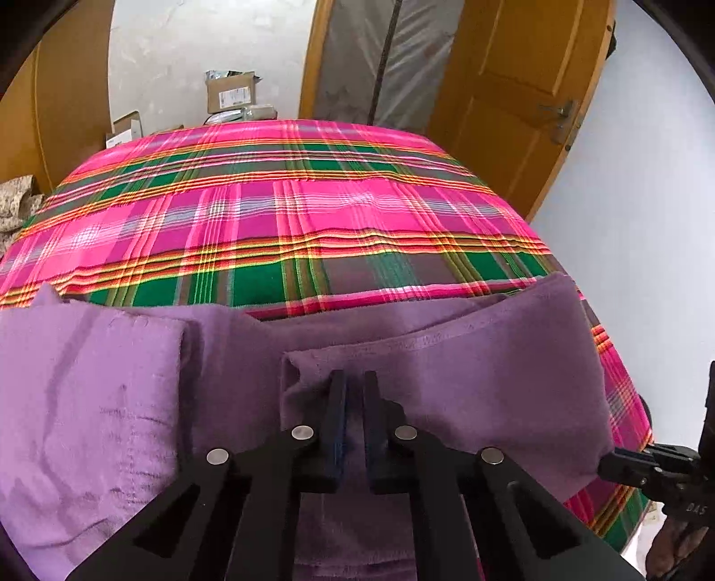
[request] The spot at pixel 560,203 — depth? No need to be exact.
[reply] Roughly 715 mm.
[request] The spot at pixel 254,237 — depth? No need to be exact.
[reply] Roughly 202 mm.
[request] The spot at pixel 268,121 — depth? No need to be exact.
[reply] Roughly 416 mm.
